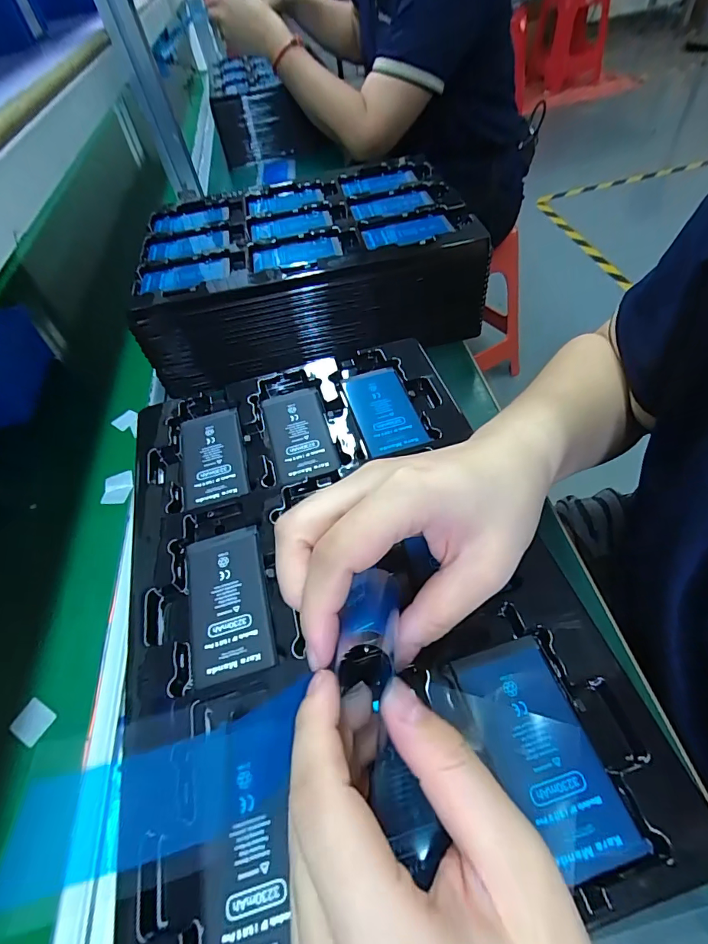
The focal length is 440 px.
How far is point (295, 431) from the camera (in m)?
0.312
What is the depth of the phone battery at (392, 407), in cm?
31.7
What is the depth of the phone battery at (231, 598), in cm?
24.4
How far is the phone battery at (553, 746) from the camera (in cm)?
18.9
